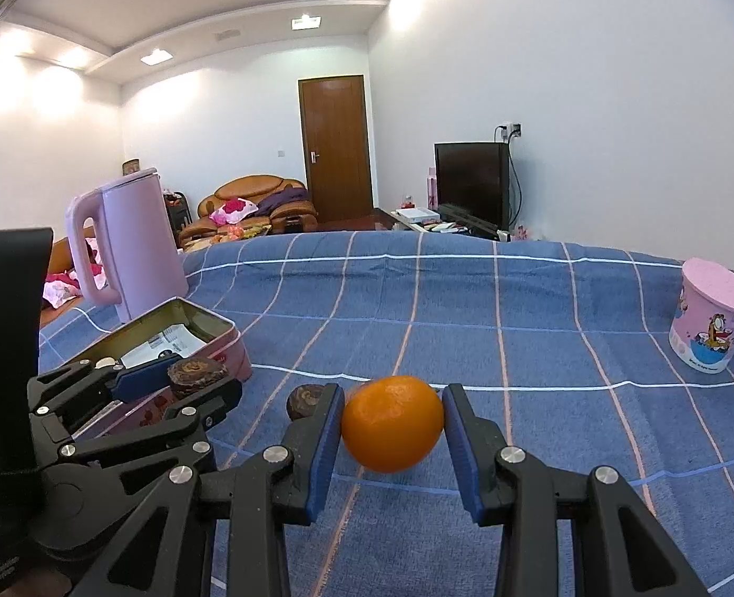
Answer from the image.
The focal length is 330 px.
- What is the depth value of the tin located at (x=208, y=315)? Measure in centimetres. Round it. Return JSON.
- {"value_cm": 29}
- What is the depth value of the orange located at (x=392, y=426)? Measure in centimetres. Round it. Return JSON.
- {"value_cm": 10}
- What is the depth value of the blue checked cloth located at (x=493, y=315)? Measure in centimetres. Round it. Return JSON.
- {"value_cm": 32}
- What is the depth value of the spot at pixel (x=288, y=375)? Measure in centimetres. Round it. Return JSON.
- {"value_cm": 27}
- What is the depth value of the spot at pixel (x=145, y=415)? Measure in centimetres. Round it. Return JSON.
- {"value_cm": 19}
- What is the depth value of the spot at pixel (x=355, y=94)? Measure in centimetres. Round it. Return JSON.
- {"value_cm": 377}
